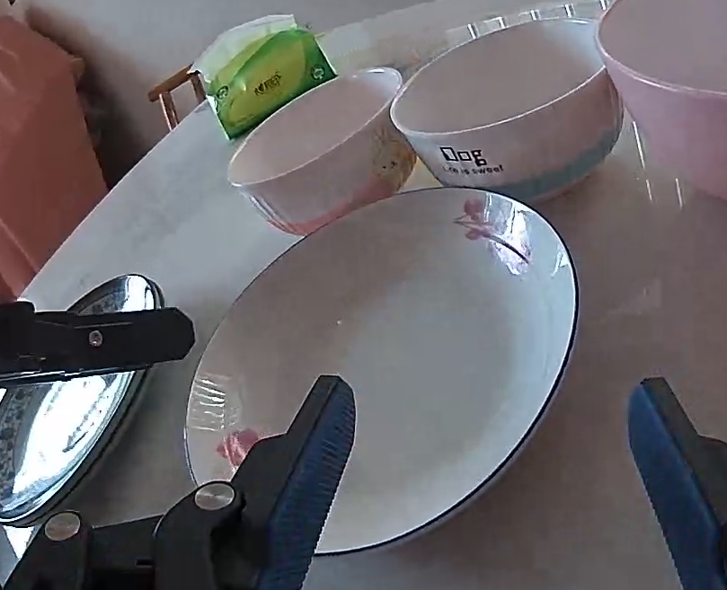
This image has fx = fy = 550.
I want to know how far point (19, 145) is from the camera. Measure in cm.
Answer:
185 cm
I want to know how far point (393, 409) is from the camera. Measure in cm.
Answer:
23 cm
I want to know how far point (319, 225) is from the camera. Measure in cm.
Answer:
30 cm
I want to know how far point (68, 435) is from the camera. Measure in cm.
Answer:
32 cm
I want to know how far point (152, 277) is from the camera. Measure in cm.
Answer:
44 cm
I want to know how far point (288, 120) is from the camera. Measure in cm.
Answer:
35 cm
